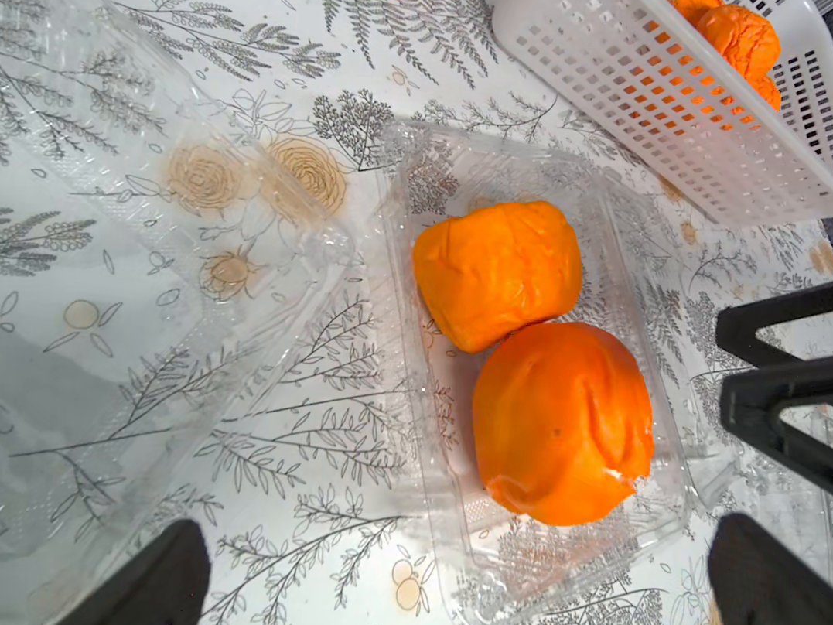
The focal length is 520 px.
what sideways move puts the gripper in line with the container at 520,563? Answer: Right: 3.0cm.
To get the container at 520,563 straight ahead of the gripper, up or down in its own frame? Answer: Down.
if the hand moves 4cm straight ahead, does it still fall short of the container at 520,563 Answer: Yes.
